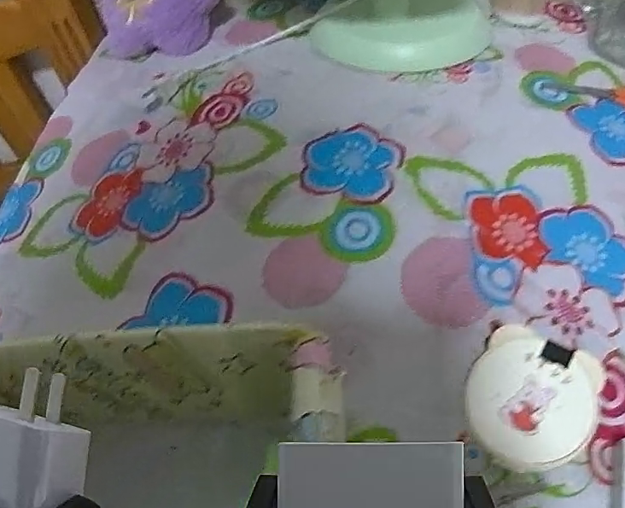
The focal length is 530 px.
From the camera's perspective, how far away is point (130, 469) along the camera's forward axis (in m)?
0.259

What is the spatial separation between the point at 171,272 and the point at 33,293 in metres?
0.118

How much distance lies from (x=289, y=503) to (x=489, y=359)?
7.67 inches

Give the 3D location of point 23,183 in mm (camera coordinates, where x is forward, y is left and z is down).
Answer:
(443, 272, -77)

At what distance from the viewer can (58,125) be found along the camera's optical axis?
1.598ft

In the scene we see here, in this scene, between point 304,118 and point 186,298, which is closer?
point 186,298

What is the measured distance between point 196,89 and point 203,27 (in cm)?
9.1

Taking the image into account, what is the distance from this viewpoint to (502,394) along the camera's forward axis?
25.1cm

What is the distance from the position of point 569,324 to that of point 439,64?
0.264 metres

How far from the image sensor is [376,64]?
44.2cm

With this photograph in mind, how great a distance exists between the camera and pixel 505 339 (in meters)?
0.270

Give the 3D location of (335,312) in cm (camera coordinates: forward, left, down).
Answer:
(30.4, -1.4, 3.4)

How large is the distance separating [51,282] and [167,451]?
0.573 ft

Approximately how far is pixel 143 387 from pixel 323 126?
25.6cm

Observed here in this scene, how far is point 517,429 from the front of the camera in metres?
0.239

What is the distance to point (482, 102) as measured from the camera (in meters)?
0.403

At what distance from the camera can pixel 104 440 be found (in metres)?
0.271

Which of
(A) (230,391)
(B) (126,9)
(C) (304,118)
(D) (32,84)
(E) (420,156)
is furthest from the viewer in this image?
(D) (32,84)

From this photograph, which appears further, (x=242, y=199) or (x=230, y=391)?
(x=242, y=199)

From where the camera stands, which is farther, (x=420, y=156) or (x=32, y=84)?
(x=32, y=84)

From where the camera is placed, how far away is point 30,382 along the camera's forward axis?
15.6 centimetres

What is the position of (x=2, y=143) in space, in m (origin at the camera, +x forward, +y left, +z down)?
(0.747, 0.508, -0.205)

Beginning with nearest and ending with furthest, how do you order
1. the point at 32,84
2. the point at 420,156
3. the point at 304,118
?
the point at 420,156, the point at 304,118, the point at 32,84
